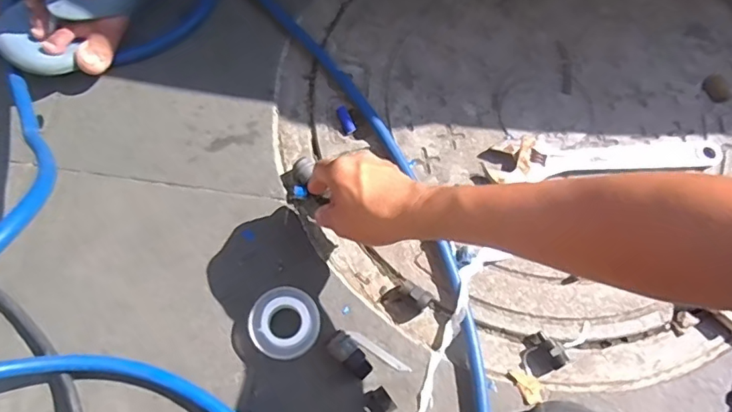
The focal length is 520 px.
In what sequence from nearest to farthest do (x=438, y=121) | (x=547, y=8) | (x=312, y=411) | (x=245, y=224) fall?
(x=312, y=411), (x=245, y=224), (x=438, y=121), (x=547, y=8)

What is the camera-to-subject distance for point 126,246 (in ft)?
1.91

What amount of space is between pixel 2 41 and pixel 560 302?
0.71m

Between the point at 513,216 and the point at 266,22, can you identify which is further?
the point at 266,22

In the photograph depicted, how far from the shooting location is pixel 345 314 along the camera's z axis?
1.843 ft

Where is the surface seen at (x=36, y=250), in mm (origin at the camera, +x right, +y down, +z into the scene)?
(-365, 49, 571)

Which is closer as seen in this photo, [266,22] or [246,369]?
[246,369]

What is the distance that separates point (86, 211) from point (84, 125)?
116 mm

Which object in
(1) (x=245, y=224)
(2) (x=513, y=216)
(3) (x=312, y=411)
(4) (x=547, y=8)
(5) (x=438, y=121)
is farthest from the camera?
(4) (x=547, y=8)

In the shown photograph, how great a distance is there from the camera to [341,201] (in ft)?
1.52

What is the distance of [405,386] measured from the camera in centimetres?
53.9

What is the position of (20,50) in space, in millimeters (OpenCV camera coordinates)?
(-406, -182, 607)

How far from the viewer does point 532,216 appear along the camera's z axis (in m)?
0.36

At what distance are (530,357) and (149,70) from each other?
584mm

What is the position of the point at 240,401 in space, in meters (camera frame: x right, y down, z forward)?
(-0.127, 0.197, 0.521)

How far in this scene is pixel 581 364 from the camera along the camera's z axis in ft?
1.85

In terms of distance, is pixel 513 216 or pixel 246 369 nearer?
pixel 513 216

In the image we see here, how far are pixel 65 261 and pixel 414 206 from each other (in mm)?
402

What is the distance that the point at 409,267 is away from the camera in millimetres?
589

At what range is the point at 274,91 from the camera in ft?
2.20

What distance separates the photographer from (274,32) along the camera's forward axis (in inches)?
27.60

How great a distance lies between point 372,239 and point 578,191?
17.9cm

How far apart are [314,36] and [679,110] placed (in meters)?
0.50
